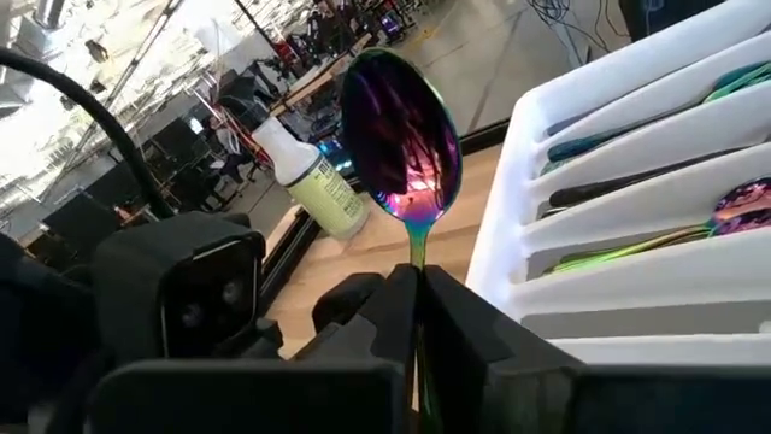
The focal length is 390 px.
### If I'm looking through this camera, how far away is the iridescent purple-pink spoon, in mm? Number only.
108

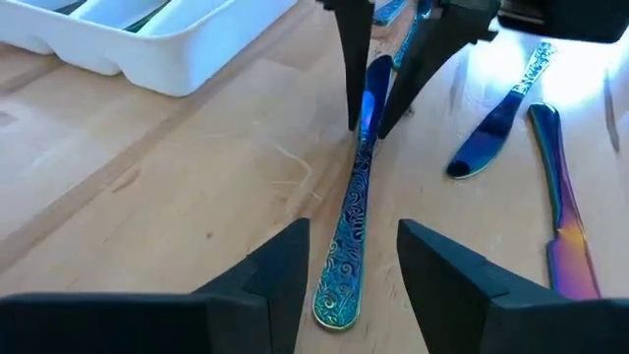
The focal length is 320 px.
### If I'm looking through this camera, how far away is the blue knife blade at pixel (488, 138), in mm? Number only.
210

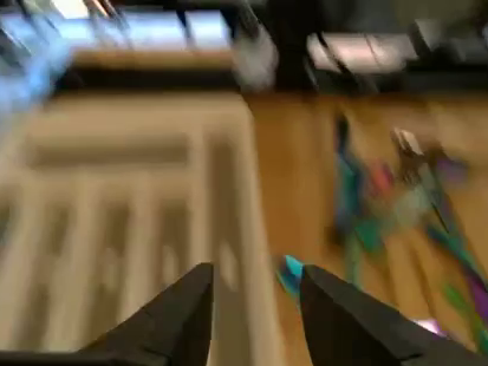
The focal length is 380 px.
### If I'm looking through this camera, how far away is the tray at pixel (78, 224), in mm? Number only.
407

